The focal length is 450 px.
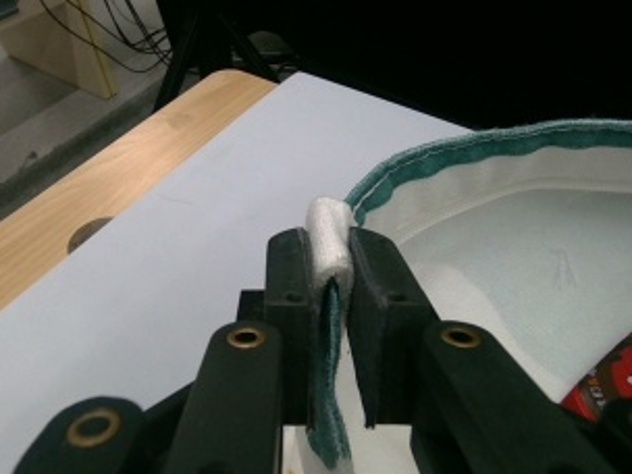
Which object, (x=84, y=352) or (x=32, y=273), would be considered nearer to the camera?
(x=84, y=352)

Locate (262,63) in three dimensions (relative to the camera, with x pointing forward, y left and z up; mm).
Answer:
(1296, 155, 501)

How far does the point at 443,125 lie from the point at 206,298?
25.2 centimetres

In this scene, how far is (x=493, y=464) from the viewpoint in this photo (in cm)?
5.1

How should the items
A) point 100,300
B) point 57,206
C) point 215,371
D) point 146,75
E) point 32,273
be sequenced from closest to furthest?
point 215,371 → point 100,300 → point 32,273 → point 57,206 → point 146,75

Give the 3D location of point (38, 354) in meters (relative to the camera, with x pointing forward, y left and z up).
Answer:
(0.251, 0.163, -0.069)

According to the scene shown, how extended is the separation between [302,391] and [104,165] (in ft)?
1.21

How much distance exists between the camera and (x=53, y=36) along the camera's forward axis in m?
1.39

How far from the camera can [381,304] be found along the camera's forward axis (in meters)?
0.08

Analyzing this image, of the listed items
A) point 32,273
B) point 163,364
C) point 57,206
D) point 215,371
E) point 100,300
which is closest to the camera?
point 215,371

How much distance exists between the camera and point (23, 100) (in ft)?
4.78

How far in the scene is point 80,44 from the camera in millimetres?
1346

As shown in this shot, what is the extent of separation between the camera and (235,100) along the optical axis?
451 mm

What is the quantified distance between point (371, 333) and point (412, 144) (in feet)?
1.05

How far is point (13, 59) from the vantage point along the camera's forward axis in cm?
162.4

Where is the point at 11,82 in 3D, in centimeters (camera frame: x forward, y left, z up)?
(152.9, 109.1, 55.6)

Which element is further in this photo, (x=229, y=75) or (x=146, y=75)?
(x=146, y=75)

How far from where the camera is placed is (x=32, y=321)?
0.26 m

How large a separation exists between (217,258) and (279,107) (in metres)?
0.18

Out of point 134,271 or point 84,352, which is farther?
point 134,271

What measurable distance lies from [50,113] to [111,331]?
1449mm

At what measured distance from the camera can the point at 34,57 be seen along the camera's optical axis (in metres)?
1.54

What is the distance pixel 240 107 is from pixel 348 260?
38.2 centimetres
